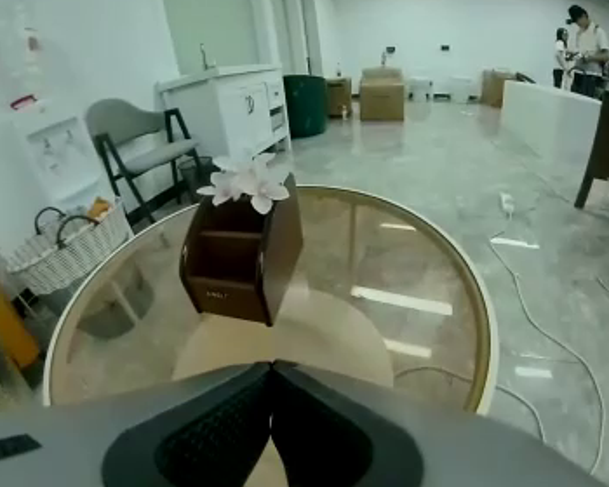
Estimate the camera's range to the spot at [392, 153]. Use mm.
Roughly 2083 millimeters.
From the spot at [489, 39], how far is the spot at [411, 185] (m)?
Roughly 4.83 meters.
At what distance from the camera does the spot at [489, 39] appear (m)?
Roughly 3.60 meters.
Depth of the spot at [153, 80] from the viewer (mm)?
Roughly 1378 millimeters.
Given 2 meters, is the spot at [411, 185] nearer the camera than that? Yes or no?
Yes.
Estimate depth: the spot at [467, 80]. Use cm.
Roughly 422 centimeters.
